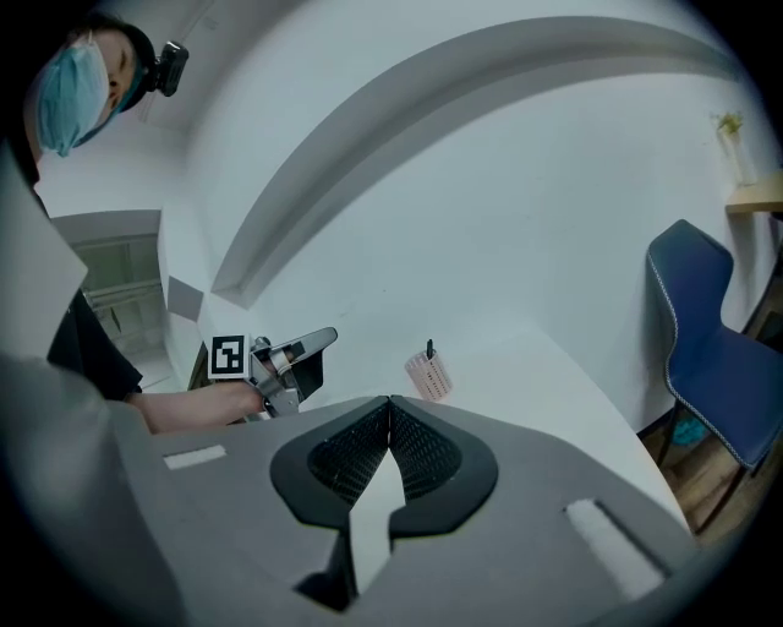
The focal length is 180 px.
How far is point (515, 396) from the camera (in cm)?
34.3
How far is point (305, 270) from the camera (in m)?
0.637
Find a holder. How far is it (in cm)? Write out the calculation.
Position in the image: (427, 379)
Edges: (415, 383), (445, 368)
Size in pixels = sqrt((445 - 415)^2 + (383 - 368)^2) = 34 px
Actual size ≈ 7.6 cm
Distance from the camera = focal length * actual size / size in pixels = 180 * 7.6 / 34 = 40.2 cm
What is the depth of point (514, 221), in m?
0.381
